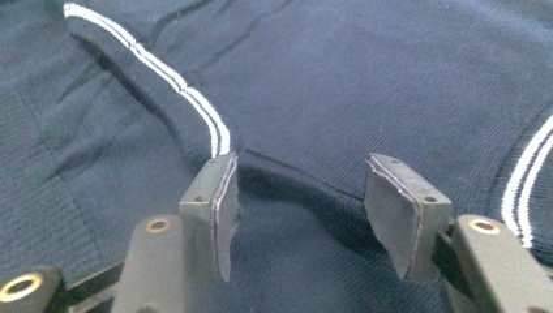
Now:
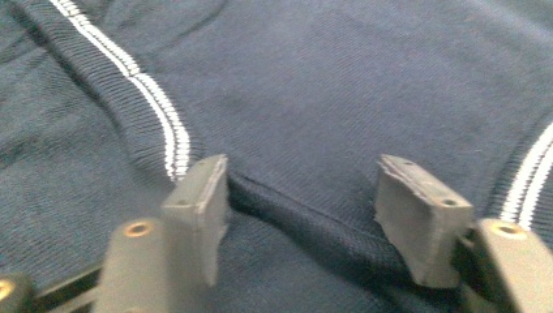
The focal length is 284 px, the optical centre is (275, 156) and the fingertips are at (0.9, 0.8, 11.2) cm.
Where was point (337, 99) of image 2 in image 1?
[355, 102]
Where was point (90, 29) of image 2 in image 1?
[146, 55]
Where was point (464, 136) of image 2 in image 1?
[471, 129]
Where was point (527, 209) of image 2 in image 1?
[527, 187]
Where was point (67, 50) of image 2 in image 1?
[131, 73]
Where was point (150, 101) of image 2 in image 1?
[198, 108]
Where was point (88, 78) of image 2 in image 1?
[148, 95]
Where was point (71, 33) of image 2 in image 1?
[132, 60]
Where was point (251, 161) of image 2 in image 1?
[284, 150]
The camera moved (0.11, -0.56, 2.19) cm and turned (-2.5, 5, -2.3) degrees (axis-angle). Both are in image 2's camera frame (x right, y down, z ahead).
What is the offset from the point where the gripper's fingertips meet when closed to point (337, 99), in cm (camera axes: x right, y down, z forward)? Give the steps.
In image 1: (355, 102)
Lens distortion: small
With the camera's turn undone = (355, 102) rotated by (2.5, -5, 2.3) degrees = (332, 93)
Disparity in y = 93 − 99 = -6 px, too small to triangulate
Depth by eye ≈ 14.5 cm
Right of the camera = (x − centre x) × depth / focal length = (337 − 275) × 14.5 / 284 = 3.2 cm
Down from the camera = (y − centre y) × depth / focal length = (99 − 156) × 14.5 / 284 = -2.9 cm
From the fingertips = (right, down, depth) − fingertips = (3.2, -2.9, 14.5) − (0.9, 0.8, 11.2) = (2.3, -3.7, 3.3) cm
Would closing now pinch that exact spot? no
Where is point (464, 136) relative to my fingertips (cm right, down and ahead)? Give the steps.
In image 1: (471, 129)
Lens distortion: small
With the camera's turn undone = (471, 129) rotated by (2.5, -5, 2.3) degrees = (438, 125)
Disparity in x = 438 − 464 = -26 px
Pixels from centre = 438 − 275 = 163 px
Depth = (focal length × move right − pixels from centre × move ahead) / disparity = (284 × 0.11 − 163 × 2.19) / (-26) = (31.24 − 356.97) / (-26) = -325.73 / (-26) = 12.5 cm
Right of the camera = (x − centre x) × depth / focal length = (464 − 275) × 12.5 / 284 = 8.3 cm
Down from the camera = (y − centre y) × depth / focal length = (136 − 156) × 12.5 / 284 = -0.9 cm
From the fingertips = (right, down, depth) − fingertips = (8.3, -0.9, 12.5) − (0.9, 0.8, 11.2) = (7.4, -1.7, 1.3) cm
Would closing now pinch that exact spot? no
